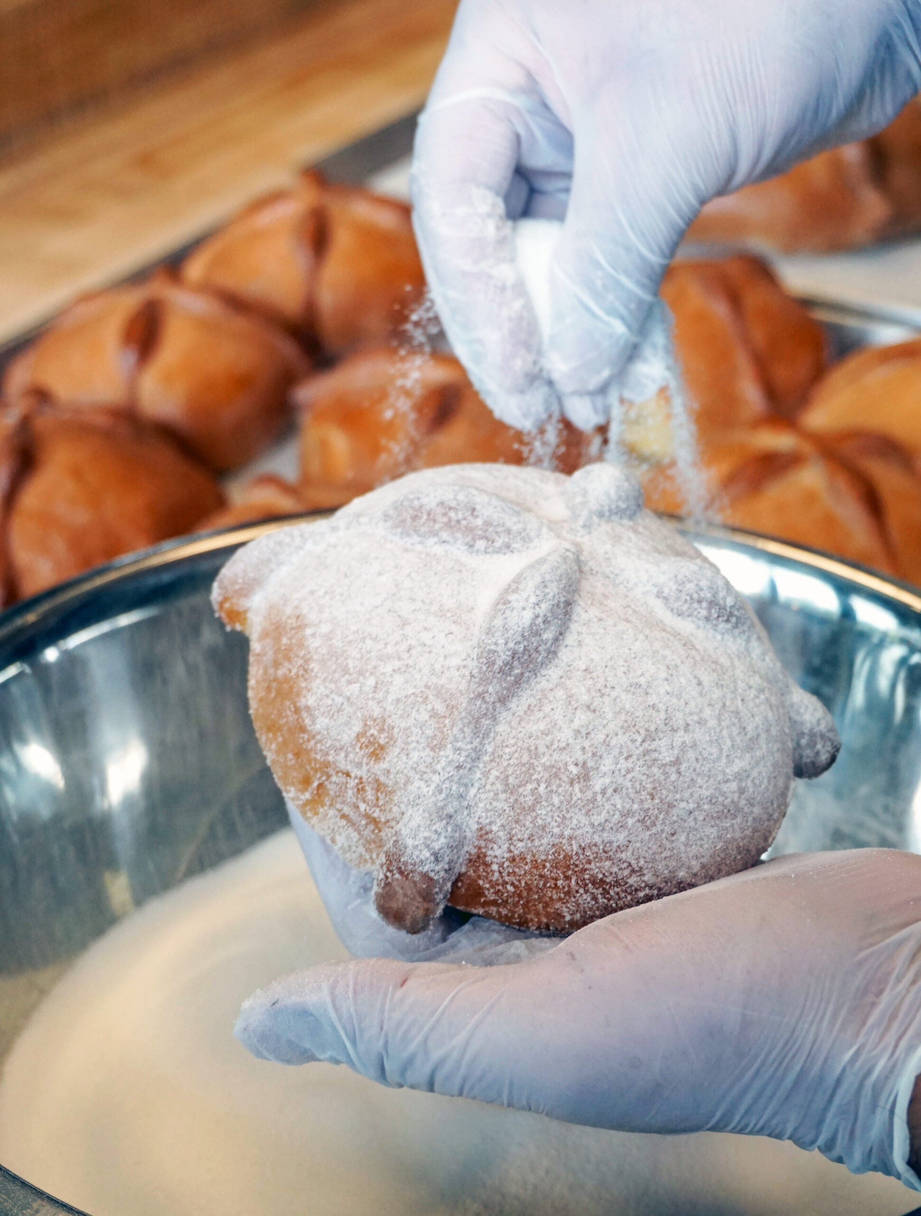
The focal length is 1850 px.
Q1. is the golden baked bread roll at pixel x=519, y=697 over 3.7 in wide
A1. Yes

